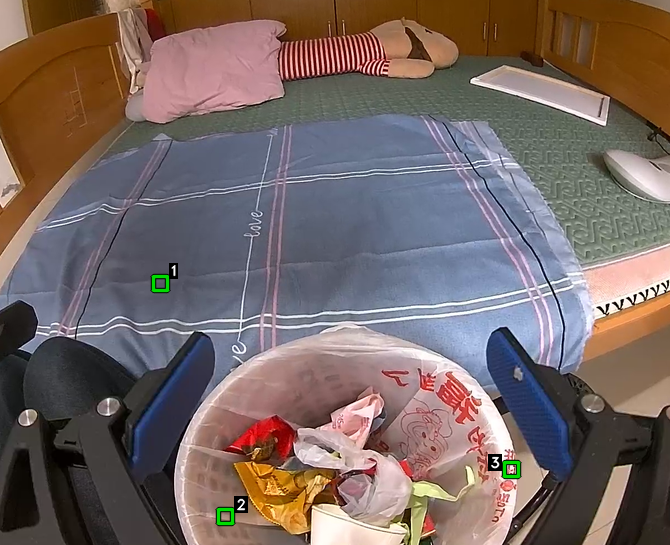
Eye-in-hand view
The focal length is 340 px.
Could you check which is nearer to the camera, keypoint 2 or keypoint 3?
keypoint 3
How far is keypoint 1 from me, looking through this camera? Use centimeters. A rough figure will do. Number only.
45
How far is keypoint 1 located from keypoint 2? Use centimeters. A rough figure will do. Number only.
33
